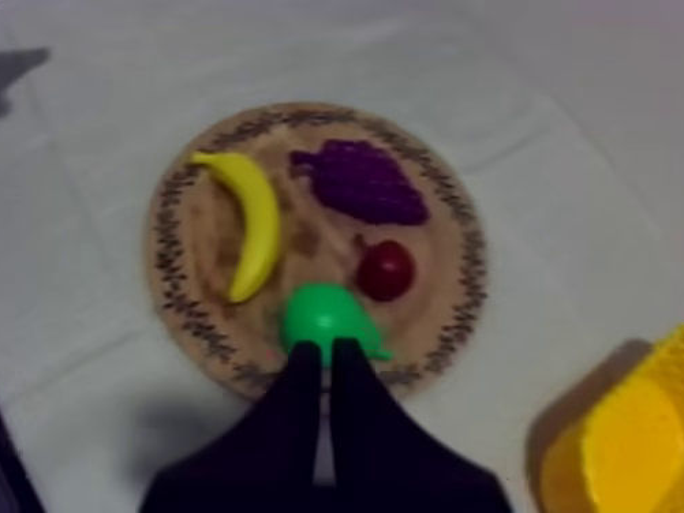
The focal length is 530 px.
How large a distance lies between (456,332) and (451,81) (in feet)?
0.995

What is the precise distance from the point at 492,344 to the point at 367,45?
36.1 cm

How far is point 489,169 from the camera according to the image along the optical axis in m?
0.536

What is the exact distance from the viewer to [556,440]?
1.400ft

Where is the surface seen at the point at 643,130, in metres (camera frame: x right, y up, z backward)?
(0.391, 0.165, -0.595)

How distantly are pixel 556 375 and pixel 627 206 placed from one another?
9.53 inches

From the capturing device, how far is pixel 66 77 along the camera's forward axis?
0.491 meters

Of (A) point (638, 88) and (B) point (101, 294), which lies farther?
(A) point (638, 88)

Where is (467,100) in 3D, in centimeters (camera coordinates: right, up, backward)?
(14.2, 17.7, -57.3)

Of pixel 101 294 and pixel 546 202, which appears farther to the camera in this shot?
pixel 546 202

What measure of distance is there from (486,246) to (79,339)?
0.374 m

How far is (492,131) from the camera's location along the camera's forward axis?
560mm

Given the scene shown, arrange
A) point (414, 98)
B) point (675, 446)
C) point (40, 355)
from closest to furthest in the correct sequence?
point (40, 355) < point (675, 446) < point (414, 98)

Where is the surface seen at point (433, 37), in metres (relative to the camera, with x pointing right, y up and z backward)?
(0.113, 0.271, -0.611)

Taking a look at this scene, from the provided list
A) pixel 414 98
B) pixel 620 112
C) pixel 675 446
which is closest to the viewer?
pixel 675 446

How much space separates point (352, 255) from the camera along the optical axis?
1.521 feet

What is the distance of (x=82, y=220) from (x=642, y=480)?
575mm

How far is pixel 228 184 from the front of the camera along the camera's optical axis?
1.486ft

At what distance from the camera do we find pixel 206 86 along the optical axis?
515 millimetres

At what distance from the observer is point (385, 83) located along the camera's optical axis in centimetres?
55.9

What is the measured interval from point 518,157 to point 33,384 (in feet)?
1.711

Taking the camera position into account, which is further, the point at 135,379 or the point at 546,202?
the point at 546,202

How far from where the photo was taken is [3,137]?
0.450 metres
